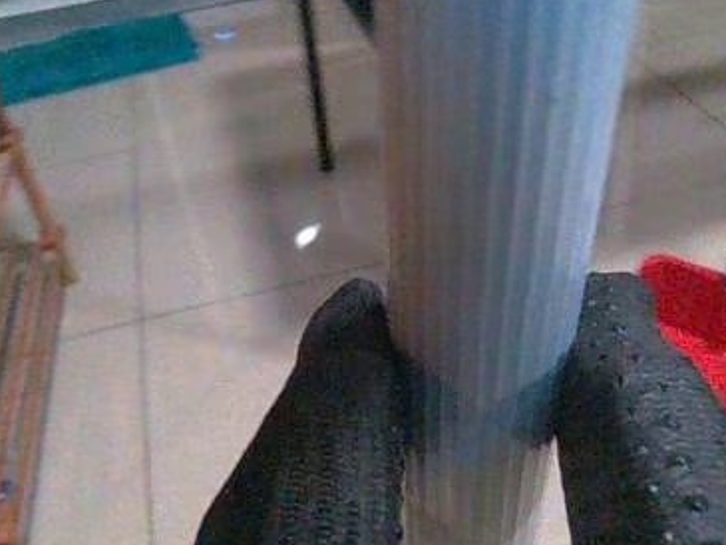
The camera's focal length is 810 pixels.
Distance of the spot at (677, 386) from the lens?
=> 70 millimetres or so.
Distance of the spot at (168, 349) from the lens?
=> 1184 millimetres or so.
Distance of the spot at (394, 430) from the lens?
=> 71 millimetres or so.
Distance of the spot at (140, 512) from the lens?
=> 975 millimetres or so.
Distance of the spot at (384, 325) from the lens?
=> 82 millimetres or so.
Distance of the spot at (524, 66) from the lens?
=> 58 millimetres or so.
